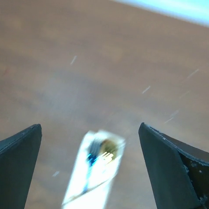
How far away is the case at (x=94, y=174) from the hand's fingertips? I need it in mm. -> 250 millimetres
